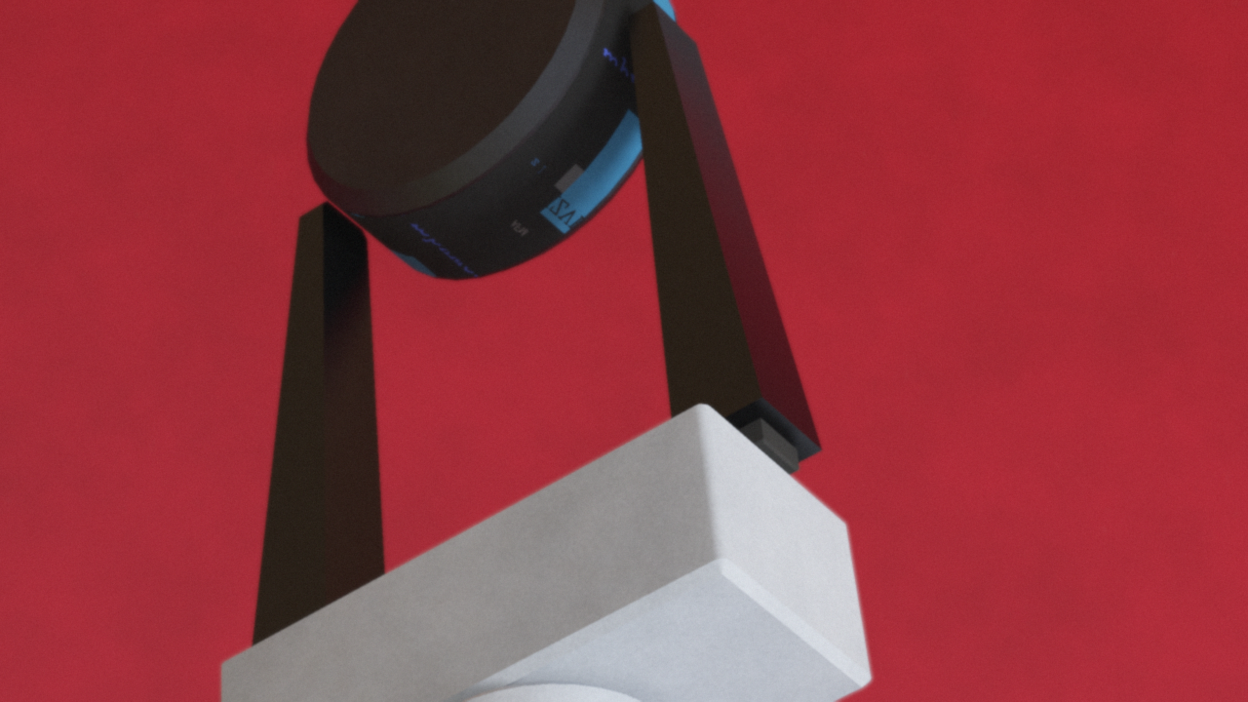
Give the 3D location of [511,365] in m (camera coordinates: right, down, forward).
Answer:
(-0.052, 0.007, 1.468)

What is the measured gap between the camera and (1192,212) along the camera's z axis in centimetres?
155.4

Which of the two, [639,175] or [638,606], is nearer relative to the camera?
[638,606]

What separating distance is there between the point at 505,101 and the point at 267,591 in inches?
4.53

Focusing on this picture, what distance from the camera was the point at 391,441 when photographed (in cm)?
144.2

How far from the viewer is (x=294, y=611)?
0.639 meters

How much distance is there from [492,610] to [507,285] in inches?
35.88

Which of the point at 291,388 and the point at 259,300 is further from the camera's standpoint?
the point at 259,300

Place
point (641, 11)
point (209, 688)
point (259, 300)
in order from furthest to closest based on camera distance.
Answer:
1. point (259, 300)
2. point (209, 688)
3. point (641, 11)

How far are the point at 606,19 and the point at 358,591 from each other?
0.473 ft

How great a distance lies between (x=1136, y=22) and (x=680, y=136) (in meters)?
0.998

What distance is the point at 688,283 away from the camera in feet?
2.030

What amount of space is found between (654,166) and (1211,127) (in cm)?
98.0

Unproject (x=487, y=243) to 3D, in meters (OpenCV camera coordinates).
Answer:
(-0.030, -0.023, 0.688)

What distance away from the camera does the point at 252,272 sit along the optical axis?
1474mm

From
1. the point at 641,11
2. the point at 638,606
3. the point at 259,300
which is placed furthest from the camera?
the point at 259,300

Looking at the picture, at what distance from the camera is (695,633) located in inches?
22.19

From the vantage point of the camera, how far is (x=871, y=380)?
1487 mm

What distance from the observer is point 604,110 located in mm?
678

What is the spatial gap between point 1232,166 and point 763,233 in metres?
0.242

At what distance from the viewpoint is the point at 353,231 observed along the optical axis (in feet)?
2.359

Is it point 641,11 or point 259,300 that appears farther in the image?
point 259,300

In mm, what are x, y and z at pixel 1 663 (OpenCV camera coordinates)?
(-268, 134, 1368)
